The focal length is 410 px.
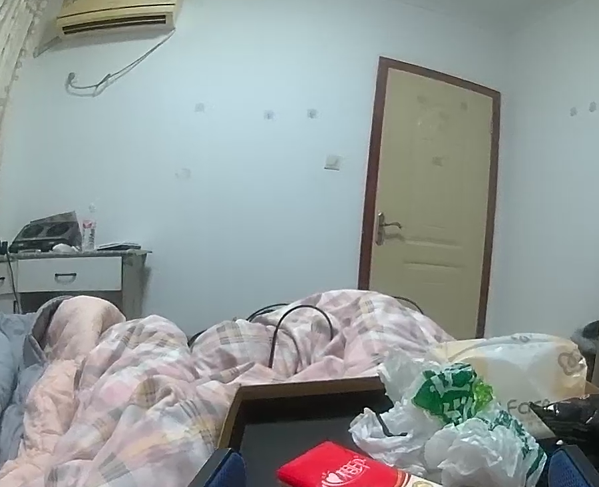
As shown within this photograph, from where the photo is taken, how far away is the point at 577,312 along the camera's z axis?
5.810 feet

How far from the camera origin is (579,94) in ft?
6.249

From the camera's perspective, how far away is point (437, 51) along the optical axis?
254.8 centimetres

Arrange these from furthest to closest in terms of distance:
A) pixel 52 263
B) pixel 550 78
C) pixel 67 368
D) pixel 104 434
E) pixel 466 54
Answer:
pixel 466 54 > pixel 550 78 > pixel 52 263 > pixel 67 368 > pixel 104 434

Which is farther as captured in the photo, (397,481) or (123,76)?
(123,76)

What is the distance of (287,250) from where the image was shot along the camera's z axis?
2349 millimetres

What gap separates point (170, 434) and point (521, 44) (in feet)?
10.506

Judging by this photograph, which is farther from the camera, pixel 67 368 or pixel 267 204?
pixel 267 204

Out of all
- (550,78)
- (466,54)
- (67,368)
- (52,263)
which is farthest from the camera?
(466,54)

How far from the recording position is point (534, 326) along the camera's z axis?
6.854 ft

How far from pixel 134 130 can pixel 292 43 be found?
41.47 inches

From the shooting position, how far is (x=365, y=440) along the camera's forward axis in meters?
0.249

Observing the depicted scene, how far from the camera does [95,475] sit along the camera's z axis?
188mm

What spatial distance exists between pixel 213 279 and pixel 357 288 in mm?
847

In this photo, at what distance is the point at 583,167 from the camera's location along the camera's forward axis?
1855 mm

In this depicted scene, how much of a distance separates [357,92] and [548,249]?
1.495m

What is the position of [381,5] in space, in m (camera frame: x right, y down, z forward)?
(0.446, -1.683, 2.483)

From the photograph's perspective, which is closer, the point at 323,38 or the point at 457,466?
the point at 457,466

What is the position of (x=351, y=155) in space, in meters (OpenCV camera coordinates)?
(0.289, -0.532, 2.423)

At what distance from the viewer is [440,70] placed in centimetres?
254.5

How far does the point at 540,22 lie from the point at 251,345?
293.2 centimetres

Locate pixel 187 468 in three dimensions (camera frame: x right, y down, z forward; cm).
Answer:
(-7.4, 12.8, 21.4)

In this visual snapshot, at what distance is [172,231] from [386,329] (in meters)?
1.877
